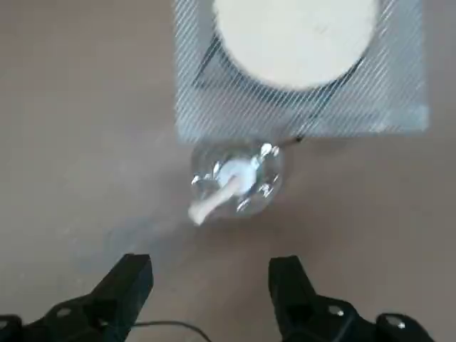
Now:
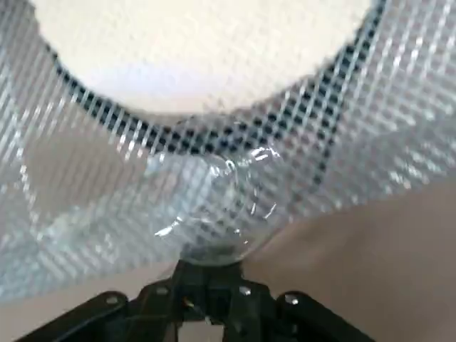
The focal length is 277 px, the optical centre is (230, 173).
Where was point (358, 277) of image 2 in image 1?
[308, 201]
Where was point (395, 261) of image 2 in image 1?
[331, 196]
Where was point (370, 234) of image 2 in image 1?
[322, 177]
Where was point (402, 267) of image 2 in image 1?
[334, 200]
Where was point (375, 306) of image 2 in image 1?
[312, 219]
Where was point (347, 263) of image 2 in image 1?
[303, 191]
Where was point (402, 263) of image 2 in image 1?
[335, 198]
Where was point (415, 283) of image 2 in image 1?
[338, 211]
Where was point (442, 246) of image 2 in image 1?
[360, 193]
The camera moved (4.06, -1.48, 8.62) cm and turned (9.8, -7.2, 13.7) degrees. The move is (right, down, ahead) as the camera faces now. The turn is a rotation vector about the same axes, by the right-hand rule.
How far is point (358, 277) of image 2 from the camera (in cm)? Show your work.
Match in image 1: (308, 201)
Lens distortion: small
Without the rotation = (308, 201) rotated by (-9.8, 7.2, -13.7) degrees = (360, 227)
Disparity in y = 227 - 277 = -50 px
Pixels from centre = 227 - 173 = 54 px
Depth = (focal length * move down - pixels from centre * move ahead) / disparity = (277 * (-1.48) - 54 * 8.62) / (-50) = (-409.96 - 465.48) / (-50) = -875.44 / (-50) = 17.5 cm
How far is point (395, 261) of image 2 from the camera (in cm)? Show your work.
Match in image 1: (331, 196)
Lens distortion: small
Without the rotation = (331, 196) rotated by (-9.8, 7.2, -13.7) degrees = (384, 216)
Disparity in y = 216 - 261 = -45 px
Pixels from centre = 216 - 173 = 43 px
Depth = (focal length * move down - pixels from centre * move ahead) / disparity = (277 * (-1.48) - 43 * 8.62) / (-45) = (-409.96 - 370.66) / (-45) = -780.62 / (-45) = 17.3 cm
